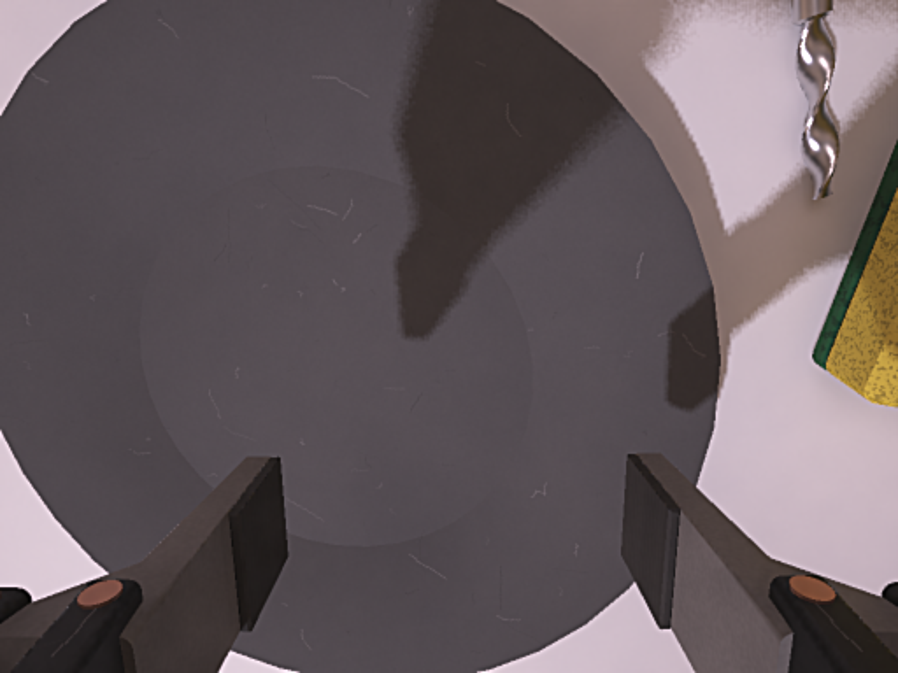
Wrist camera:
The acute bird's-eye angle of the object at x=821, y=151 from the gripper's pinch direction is 76 deg.
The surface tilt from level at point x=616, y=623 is 0 deg.
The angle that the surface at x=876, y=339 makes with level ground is 89 deg.
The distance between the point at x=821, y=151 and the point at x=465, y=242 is 85 millimeters.
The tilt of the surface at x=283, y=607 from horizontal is 13 deg.
